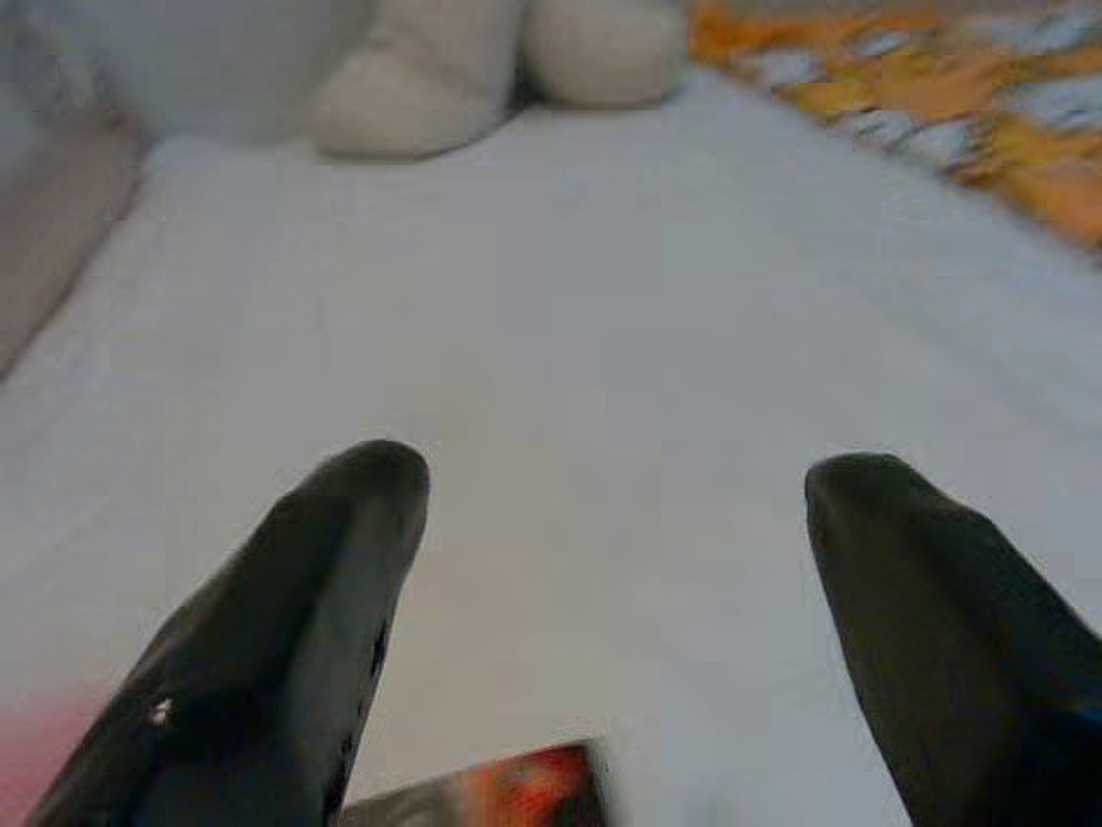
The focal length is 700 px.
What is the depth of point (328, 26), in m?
0.889
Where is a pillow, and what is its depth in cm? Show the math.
Position in the image: (594, 52)
Endpoints: (522, 54), (686, 54)
Apparent size = 686 - 522 = 164 px
Actual size ~ 20.3 cm
Depth = focal length * actual size / apparent size = 700 * 20.3 / 164 = 86.6 cm
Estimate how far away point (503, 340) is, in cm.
48.3
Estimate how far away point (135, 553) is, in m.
0.357
